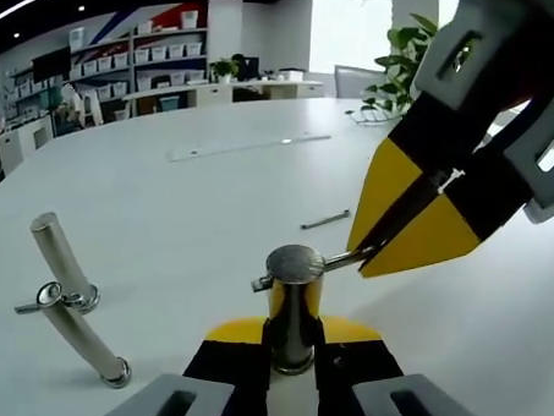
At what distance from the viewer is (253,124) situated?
57.2 centimetres

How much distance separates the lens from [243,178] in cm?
30.6

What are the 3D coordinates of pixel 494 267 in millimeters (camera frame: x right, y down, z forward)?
(182, 51, 158)

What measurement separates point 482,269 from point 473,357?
0.292ft

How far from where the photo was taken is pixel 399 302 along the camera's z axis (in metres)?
0.142

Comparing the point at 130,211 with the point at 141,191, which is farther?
the point at 141,191

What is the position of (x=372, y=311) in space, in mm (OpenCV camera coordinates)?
(56, 62, 139)

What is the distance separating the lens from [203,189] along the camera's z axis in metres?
0.280

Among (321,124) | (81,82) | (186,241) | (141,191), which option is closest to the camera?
(186,241)

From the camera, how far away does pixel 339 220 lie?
226 mm

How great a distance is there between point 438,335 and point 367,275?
0.080 m

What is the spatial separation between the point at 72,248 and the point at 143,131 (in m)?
0.473

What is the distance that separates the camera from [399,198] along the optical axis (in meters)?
0.083

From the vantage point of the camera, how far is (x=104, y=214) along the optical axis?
0.760 feet

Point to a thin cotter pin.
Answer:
(340, 258)

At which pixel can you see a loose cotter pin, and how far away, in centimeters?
(327, 219), 22.4 centimeters

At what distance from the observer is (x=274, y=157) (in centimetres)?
37.1

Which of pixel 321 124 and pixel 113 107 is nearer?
pixel 321 124

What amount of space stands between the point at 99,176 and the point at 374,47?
350.3 cm
